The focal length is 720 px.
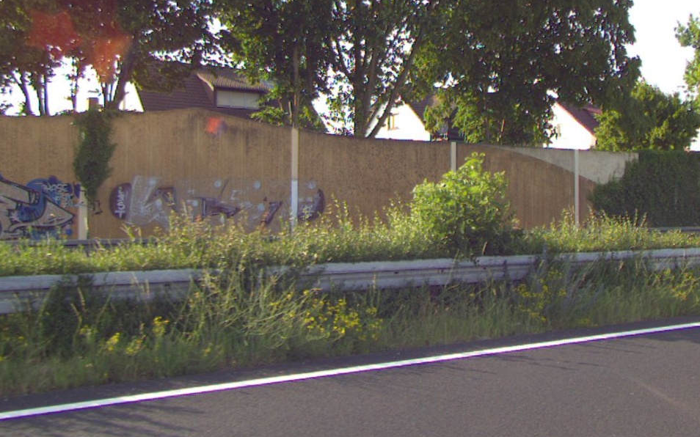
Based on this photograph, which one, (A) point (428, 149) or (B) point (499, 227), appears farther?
(A) point (428, 149)

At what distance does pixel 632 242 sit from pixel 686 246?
4.04 feet

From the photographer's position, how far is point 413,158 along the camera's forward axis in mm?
23536

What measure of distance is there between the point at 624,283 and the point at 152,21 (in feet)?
61.4

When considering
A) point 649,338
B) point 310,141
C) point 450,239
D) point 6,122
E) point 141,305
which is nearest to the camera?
point 141,305

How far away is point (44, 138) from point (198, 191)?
4.18 meters

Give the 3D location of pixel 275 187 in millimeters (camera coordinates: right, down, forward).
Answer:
(-2172, -867, 20883)

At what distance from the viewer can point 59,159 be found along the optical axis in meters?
17.7

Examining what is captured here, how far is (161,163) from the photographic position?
19.1 meters

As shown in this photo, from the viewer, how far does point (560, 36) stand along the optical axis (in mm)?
28728

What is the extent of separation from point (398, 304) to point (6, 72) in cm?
1767

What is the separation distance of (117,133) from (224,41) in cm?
721

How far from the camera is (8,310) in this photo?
6.12 metres

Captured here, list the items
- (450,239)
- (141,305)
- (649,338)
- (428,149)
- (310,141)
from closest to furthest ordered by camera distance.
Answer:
(141,305), (649,338), (450,239), (310,141), (428,149)

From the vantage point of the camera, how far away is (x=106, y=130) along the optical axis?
1827 cm

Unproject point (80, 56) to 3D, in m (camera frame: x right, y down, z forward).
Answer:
(-8.21, -4.74, 21.51)

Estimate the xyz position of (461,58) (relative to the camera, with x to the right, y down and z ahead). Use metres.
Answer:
(4.36, -6.03, 28.19)

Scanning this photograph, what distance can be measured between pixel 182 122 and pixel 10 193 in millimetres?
4662

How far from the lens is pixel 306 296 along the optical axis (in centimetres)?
741

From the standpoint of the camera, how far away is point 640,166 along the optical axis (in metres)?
29.5

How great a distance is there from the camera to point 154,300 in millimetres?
6709

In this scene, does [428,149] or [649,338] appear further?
[428,149]

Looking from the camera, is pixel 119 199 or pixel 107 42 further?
pixel 107 42
